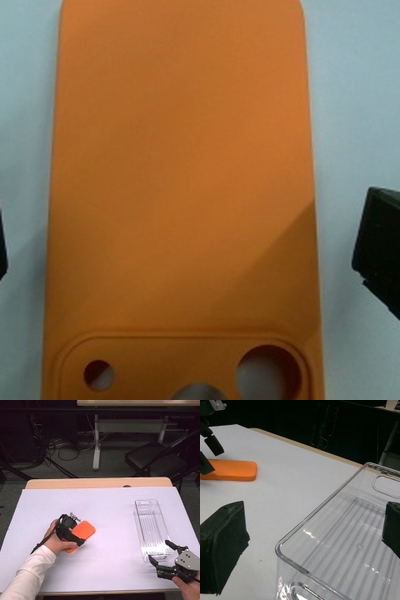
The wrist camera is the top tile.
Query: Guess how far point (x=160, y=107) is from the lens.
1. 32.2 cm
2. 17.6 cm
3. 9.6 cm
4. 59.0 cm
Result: 3.
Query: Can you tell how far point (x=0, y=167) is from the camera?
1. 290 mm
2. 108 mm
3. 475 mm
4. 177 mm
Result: 2.
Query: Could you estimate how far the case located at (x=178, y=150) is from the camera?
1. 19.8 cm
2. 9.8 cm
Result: 2.
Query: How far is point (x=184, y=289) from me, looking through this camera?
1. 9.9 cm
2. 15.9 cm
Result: 1.
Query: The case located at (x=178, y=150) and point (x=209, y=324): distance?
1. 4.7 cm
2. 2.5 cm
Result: 1.
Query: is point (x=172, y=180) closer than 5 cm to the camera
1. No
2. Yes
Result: 1.
